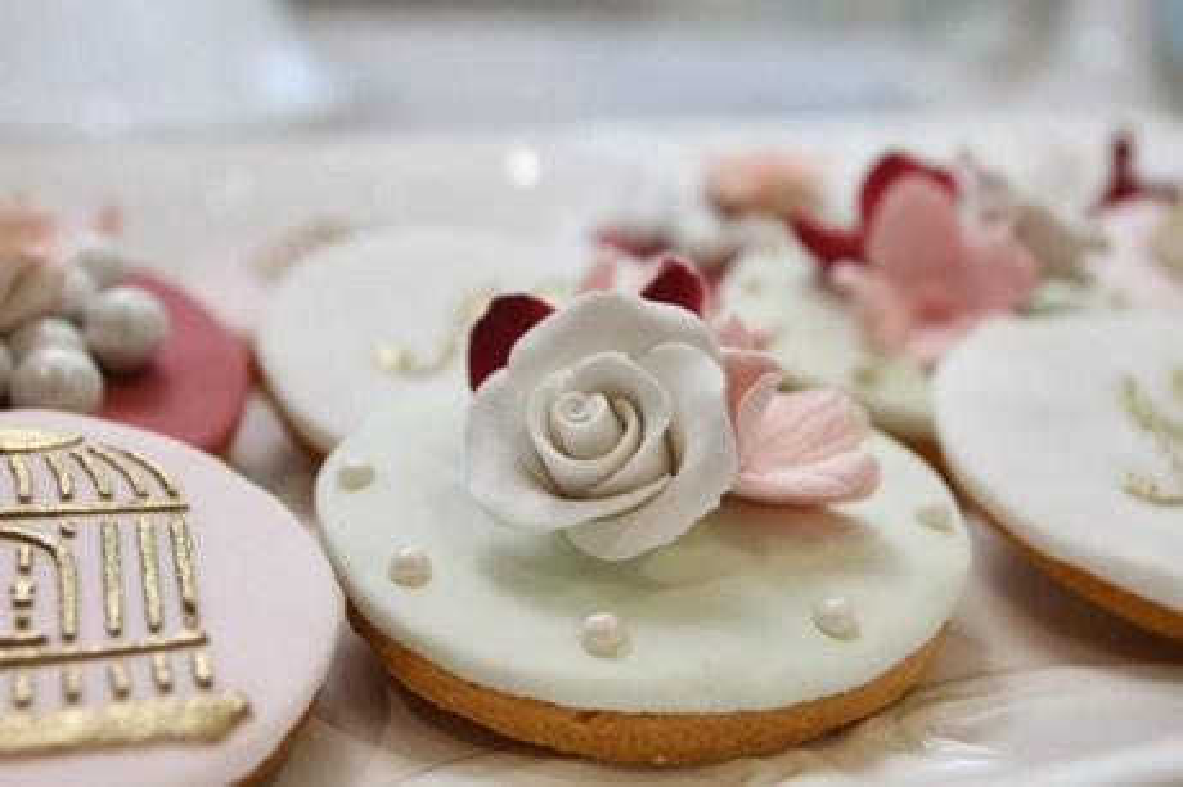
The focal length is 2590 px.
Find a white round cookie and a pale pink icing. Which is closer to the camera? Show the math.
White round cookie: pixel (651, 603), depth: about 26.6 cm
Pale pink icing: pixel (932, 271), depth: about 34.5 cm
Compare the depths: 26.6 < 34.5
Answer: white round cookie
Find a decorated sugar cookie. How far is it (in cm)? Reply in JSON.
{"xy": [641, 536], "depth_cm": 26.3}
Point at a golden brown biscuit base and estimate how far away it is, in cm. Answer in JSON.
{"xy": [644, 726], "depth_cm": 25.7}
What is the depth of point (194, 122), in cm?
44.0
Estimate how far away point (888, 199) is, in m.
0.34
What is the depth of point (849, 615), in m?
0.27
